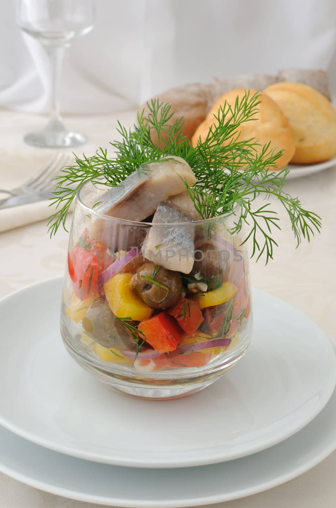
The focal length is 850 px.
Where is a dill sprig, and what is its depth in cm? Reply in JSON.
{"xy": [208, 164], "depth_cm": 39.9}
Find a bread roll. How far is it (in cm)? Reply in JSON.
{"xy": [256, 127], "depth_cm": 70.8}
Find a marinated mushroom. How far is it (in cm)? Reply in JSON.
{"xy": [106, 326], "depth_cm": 36.2}
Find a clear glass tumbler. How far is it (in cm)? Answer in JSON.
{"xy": [154, 300], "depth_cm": 35.3}
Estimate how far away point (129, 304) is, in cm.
35.5
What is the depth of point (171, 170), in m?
0.367
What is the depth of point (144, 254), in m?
0.352
